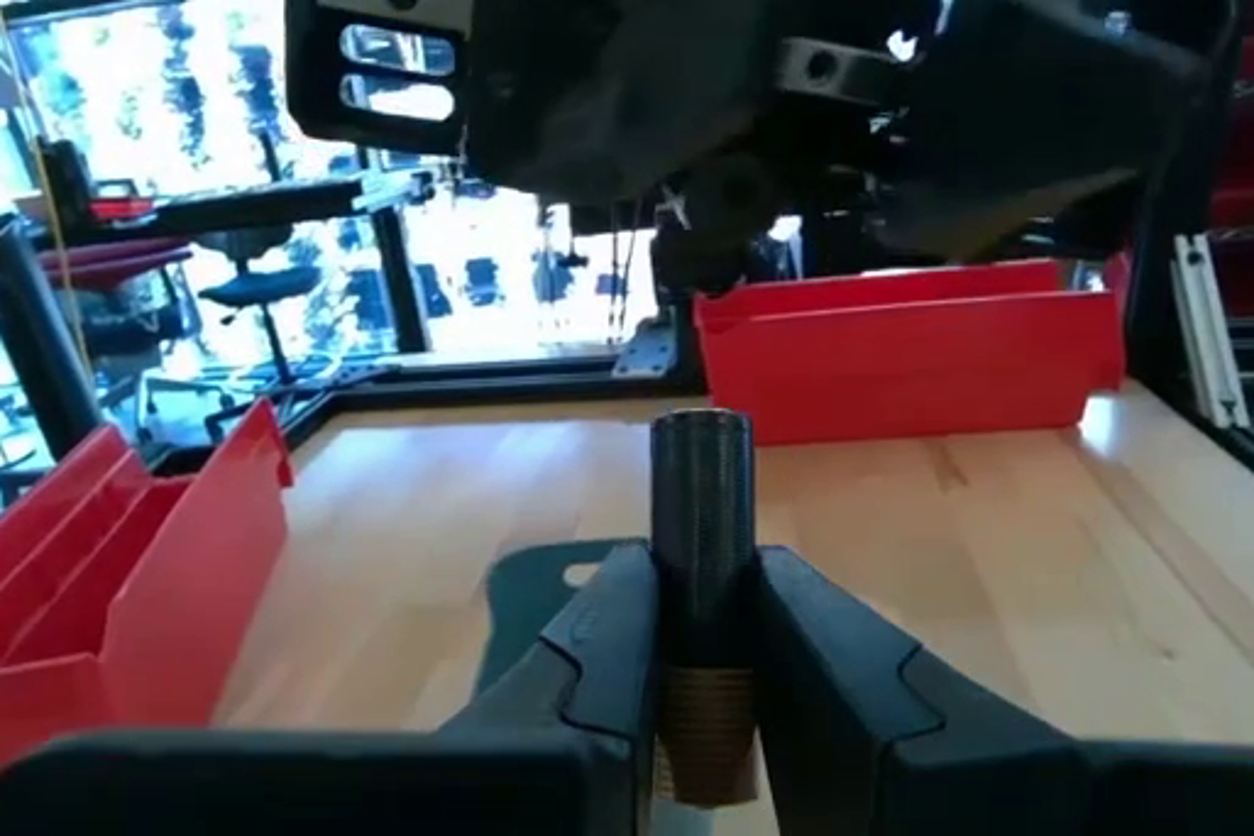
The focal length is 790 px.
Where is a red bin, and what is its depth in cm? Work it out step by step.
Location: (920, 353)
Endpoints: (708, 367), (1120, 339)
Size in the image = sqrt((1120 - 708)**2 + (367 - 339)**2) = 413 px
Real size ~ 28.9 cm
Depth = focal length * real size / size in the image = 790 * 28.9 / 413 = 55.3 cm
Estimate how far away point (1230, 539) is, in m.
0.447
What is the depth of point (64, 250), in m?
2.163
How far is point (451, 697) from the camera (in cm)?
40.5
